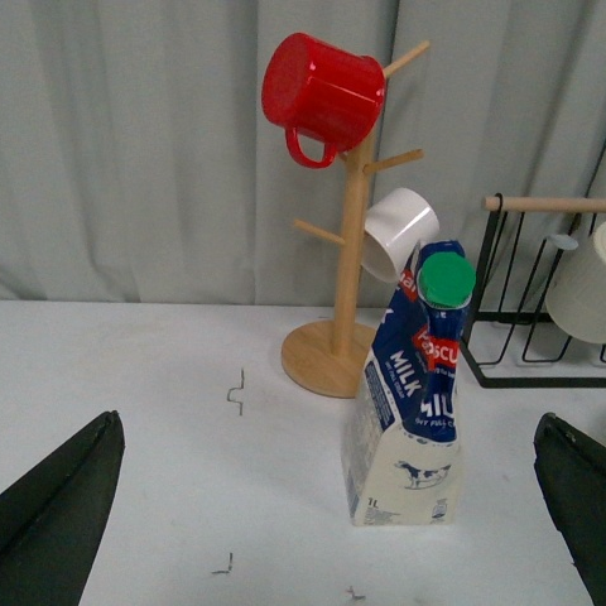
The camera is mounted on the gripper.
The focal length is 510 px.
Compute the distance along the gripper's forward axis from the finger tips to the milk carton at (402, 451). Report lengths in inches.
6.0
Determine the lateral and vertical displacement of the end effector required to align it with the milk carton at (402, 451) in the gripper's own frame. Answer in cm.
right 7.2, down 16.5
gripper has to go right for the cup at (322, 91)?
Yep
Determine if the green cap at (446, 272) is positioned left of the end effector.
Nope
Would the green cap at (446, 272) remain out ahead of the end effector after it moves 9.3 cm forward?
Yep
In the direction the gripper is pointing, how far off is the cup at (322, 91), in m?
0.305
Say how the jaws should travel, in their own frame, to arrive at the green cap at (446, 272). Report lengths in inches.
right 3.4, down 2.0, forward 6.9
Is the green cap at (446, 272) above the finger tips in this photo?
Yep
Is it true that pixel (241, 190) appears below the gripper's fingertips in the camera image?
Nope
